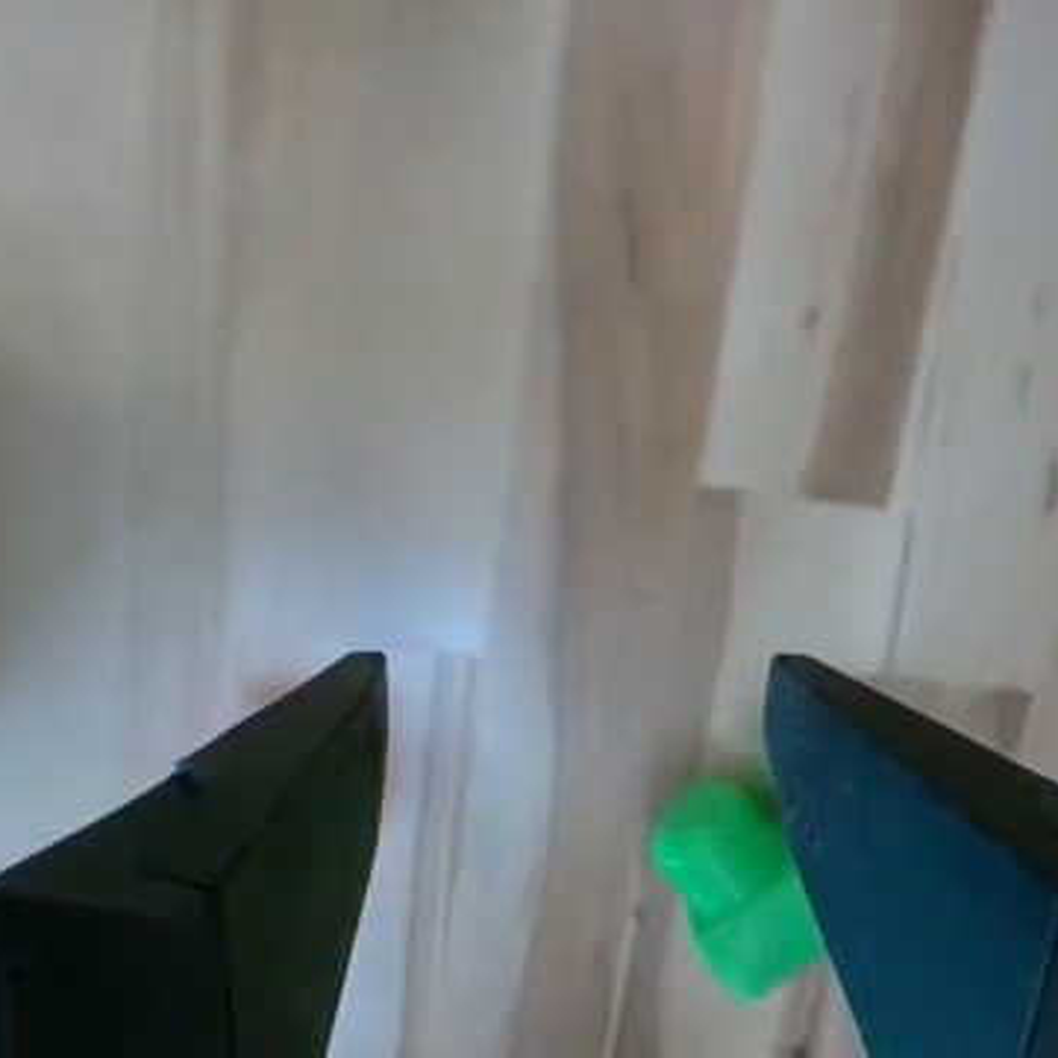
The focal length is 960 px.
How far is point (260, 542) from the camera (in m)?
0.222
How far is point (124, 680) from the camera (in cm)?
22.9
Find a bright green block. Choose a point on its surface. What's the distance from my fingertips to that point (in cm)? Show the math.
Where the fingertips would meet: pixel (595, 704), depth: about 11.0 cm
Bright green block: pixel (718, 841), depth: about 21.5 cm
Forward = object depth - fingertip depth = 21.5 - 11.0 = 10.5 cm
Right of the fingertips: about 3.8 cm
Down from the fingertips: about 5.0 cm
Total distance = sqrt(forward^2 + right^2 + down^2) = sqrt(10.5^2 + 3.8^2 + 5.0^2) = 12.2 cm
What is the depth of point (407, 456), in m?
0.217
